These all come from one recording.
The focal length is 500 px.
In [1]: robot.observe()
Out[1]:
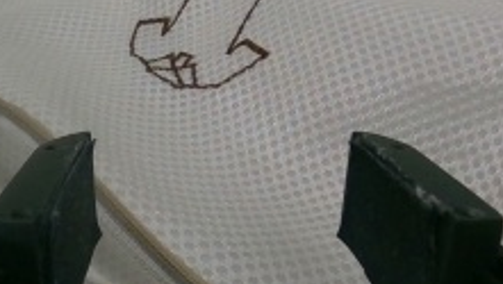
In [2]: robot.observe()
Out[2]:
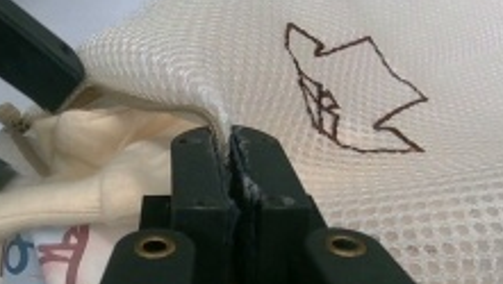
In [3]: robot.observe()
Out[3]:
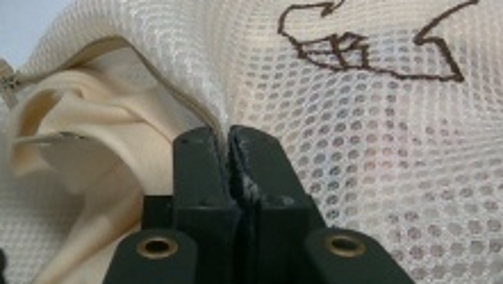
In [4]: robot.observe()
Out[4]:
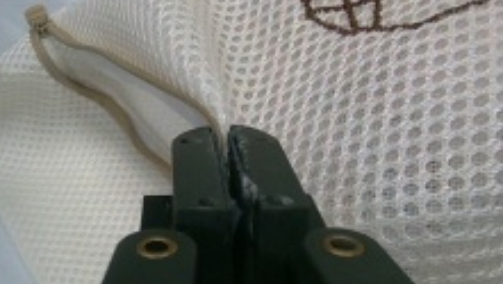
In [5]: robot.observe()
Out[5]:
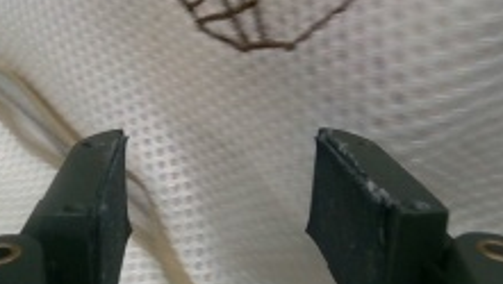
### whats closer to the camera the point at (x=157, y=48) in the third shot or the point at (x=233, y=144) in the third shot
The point at (x=233, y=144) in the third shot

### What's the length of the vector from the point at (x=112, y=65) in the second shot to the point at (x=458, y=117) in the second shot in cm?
17.5 centimeters

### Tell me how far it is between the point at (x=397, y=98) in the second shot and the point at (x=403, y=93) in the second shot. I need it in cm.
0.5 centimeters

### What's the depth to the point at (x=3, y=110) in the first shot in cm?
17.3 centimeters

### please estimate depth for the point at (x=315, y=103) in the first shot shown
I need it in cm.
17.6 centimeters

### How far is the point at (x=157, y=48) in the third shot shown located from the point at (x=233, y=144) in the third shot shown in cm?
4.7 centimeters

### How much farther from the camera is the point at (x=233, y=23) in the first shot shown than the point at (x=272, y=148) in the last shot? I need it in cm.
5.8 centimeters

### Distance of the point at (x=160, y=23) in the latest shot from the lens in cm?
14.9 centimeters

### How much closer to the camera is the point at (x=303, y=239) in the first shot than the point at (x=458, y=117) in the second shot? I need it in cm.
10.2 centimeters

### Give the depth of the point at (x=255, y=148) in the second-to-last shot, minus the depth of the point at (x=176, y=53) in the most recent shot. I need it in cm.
-5.2 centimeters

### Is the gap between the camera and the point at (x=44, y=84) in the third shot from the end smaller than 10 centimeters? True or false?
False

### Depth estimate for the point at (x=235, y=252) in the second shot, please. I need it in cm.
8.9 centimeters

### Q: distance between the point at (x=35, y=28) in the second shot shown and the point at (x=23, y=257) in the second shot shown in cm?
7.7 centimeters

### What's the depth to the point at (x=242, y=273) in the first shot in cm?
14.0 centimeters

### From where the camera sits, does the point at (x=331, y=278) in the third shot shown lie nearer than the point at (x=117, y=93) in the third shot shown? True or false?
True

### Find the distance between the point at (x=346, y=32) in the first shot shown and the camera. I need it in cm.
18.6 centimeters

